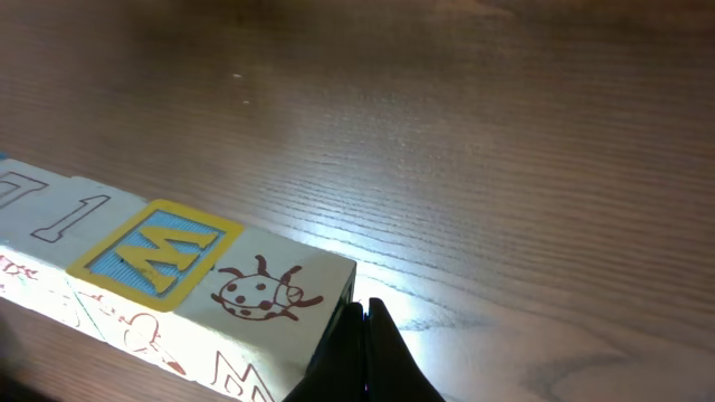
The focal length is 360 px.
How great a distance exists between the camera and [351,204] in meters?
0.235

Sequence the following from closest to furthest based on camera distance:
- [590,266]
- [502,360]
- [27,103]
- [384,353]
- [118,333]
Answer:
[384,353], [118,333], [590,266], [502,360], [27,103]

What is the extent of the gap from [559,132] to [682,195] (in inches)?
2.83

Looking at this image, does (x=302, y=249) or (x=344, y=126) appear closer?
(x=302, y=249)

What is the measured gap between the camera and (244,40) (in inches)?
9.01

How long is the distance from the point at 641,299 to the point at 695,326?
0.101 feet

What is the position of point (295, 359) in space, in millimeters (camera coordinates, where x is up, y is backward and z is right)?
(-34, -78, -13)

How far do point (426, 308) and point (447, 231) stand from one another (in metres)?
0.055

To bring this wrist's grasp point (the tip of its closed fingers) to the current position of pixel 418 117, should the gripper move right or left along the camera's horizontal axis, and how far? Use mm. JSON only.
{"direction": "right", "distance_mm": 38}

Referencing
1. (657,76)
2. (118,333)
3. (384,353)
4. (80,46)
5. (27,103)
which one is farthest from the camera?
(27,103)

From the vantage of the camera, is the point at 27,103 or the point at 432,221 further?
the point at 27,103

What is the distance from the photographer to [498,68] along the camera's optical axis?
20.0 centimetres

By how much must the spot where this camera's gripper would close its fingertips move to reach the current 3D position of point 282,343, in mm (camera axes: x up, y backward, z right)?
(3, 15, -16)

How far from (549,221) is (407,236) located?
0.083 meters

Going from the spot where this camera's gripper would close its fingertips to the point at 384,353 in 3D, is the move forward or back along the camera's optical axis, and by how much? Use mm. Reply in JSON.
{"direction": "back", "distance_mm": 28}

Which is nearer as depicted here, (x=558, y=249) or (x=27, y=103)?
(x=558, y=249)

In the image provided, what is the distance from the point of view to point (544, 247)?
213 mm

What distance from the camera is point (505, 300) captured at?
8.85 inches

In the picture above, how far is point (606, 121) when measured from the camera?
0.634ft

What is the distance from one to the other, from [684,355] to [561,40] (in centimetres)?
19.3

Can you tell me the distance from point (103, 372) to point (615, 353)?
1.304 feet

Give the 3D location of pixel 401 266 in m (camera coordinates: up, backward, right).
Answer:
(-0.043, -0.235, 0.031)

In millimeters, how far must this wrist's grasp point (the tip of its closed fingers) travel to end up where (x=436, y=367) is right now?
178

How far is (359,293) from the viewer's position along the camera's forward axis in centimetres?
24.6

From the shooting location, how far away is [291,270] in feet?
0.320

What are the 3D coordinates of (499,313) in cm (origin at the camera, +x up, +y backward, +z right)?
(-7.2, -22.7, 9.2)

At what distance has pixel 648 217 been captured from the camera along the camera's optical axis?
198 mm
